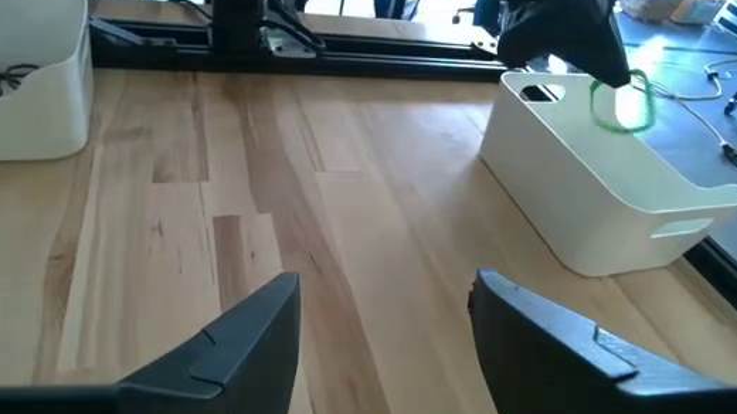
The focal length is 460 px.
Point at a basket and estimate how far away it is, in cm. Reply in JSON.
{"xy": [608, 190], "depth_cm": 32.4}
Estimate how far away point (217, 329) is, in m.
0.073
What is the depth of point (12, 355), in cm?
24.4
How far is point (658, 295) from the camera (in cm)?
37.0
